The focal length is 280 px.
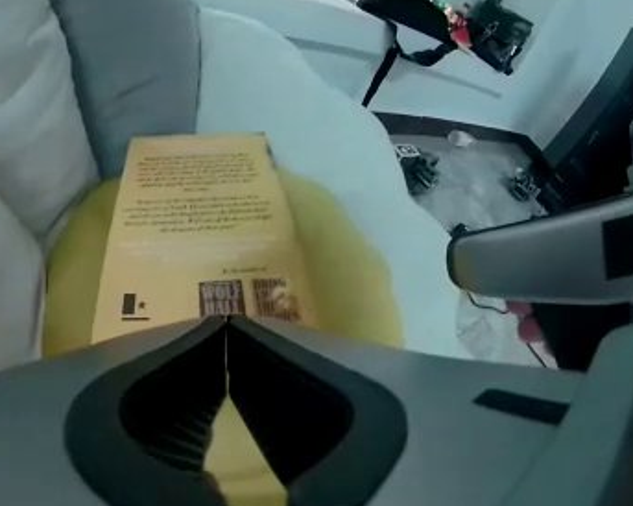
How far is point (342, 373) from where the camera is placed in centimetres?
7.9

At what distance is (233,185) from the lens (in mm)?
252

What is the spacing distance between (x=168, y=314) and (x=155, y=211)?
0.095 meters

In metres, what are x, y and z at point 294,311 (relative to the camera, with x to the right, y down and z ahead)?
(-0.015, 0.042, 0.210)

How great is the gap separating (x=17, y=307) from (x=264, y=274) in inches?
7.97

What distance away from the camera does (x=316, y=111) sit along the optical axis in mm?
382

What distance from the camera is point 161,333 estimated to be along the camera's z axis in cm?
9.0

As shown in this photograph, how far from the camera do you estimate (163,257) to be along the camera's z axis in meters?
0.196

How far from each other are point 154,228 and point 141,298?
0.206ft

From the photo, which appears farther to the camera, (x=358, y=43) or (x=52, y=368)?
(x=358, y=43)

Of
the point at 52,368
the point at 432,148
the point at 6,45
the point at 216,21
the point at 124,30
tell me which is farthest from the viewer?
the point at 432,148

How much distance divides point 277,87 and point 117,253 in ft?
1.055

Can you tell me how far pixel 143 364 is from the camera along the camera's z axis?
6.8 cm

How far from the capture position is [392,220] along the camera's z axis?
39.8cm

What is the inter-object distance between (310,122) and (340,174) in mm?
86

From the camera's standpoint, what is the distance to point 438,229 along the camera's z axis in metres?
0.448

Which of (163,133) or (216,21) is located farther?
(216,21)

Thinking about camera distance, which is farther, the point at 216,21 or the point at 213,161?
the point at 216,21

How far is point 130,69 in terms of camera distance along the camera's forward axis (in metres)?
0.217

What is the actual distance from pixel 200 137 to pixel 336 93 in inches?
10.27

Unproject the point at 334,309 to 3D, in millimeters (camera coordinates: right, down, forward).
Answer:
(18, 54, 281)

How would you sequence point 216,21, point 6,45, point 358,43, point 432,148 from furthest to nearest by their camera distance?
point 432,148
point 358,43
point 216,21
point 6,45

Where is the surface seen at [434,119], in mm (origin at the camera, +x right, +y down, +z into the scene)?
(522, -524, 1111)
